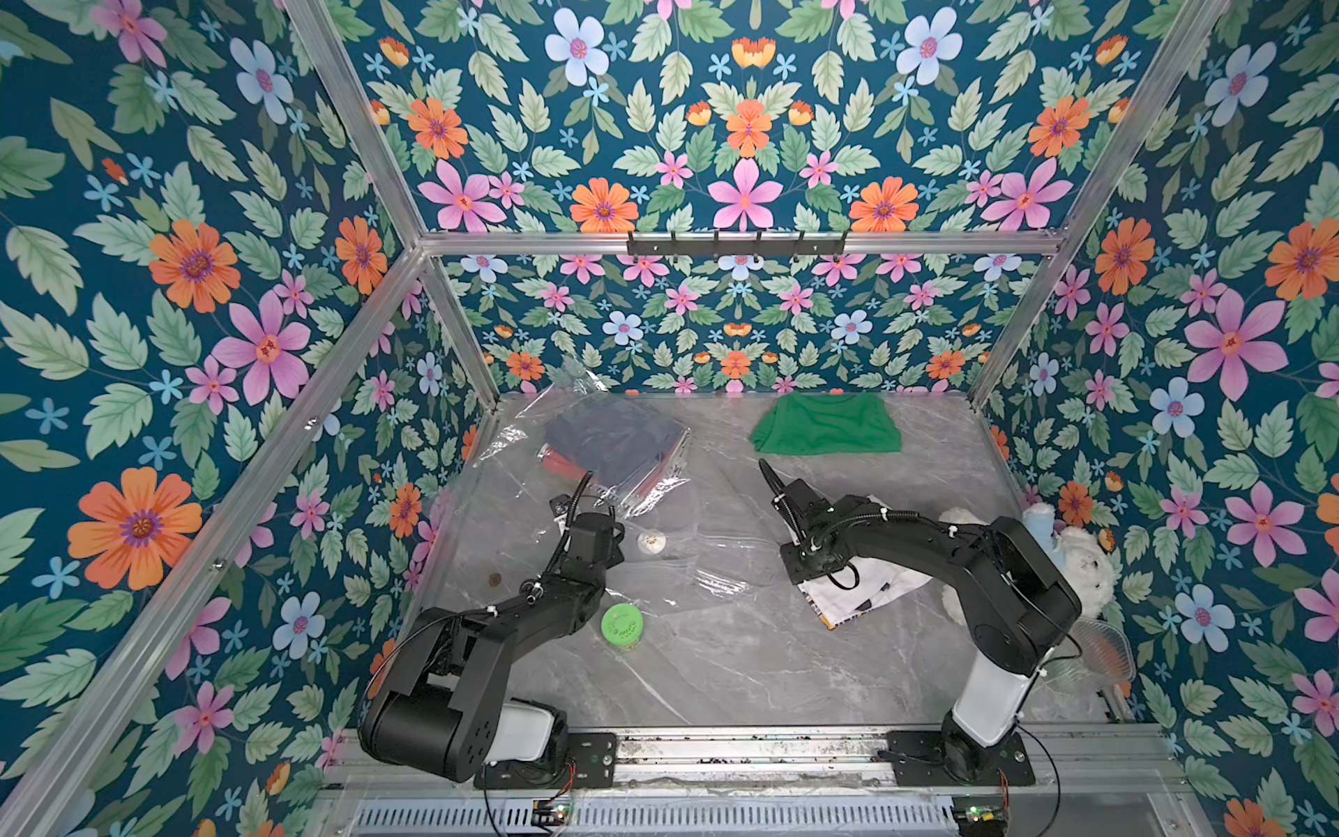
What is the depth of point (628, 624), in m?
0.83
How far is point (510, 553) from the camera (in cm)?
97.2
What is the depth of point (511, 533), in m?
1.00
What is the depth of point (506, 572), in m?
0.94
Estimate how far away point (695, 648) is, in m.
0.86
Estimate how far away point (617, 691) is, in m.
0.82
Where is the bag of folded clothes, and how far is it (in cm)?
(632, 449), 102.4 cm
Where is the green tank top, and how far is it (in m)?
(797, 428), 1.131 m
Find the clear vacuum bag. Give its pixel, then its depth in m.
(713, 545), 0.903 m
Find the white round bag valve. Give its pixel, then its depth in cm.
(651, 543), 96.4 cm
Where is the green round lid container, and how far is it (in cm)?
(622, 622), 83.6 cm
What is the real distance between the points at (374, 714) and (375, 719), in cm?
0.4
